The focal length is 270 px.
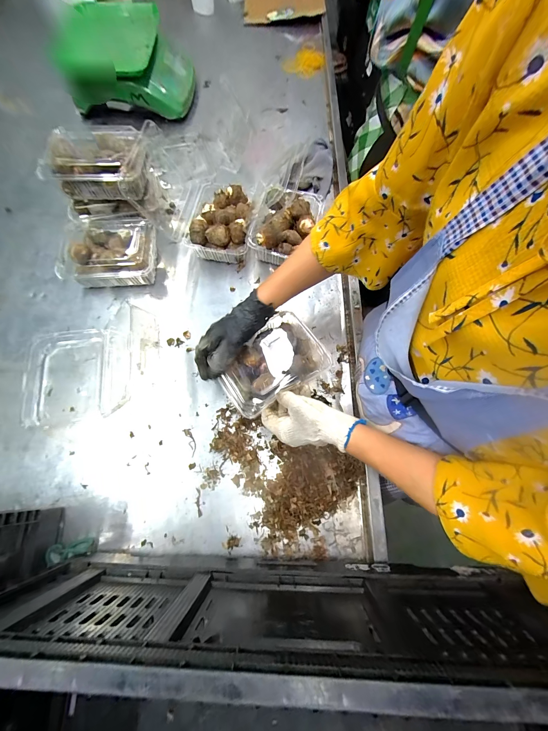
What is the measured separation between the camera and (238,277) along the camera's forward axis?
1.887 ft

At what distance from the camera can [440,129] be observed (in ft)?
0.753

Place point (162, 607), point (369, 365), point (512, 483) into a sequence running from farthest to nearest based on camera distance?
point (369, 365)
point (162, 607)
point (512, 483)

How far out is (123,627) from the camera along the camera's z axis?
24.7cm

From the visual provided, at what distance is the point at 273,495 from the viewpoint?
422 millimetres

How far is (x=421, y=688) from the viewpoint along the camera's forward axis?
0.171 meters

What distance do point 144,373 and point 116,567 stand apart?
0.292 meters

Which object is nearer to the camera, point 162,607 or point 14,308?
point 162,607

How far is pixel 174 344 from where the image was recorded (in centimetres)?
52.1

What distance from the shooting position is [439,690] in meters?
0.170

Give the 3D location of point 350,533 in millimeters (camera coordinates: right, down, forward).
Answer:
(115, 254, 414)

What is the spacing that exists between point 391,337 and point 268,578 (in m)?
0.325

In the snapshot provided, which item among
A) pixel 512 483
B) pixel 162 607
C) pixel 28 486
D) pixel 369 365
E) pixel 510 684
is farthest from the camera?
pixel 28 486

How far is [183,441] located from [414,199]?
0.458 meters

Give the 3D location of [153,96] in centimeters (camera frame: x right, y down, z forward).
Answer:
(-32.1, -71.8, 73.0)

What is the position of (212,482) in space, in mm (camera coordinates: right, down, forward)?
(-98, 187, 437)

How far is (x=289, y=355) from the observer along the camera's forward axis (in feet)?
1.449

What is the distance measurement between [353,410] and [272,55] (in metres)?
1.074

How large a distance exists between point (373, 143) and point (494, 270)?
540 millimetres

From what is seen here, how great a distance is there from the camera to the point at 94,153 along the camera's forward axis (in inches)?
20.45

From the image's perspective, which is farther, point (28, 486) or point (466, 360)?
point (28, 486)

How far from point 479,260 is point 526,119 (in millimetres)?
84

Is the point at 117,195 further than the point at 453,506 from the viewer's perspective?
Yes
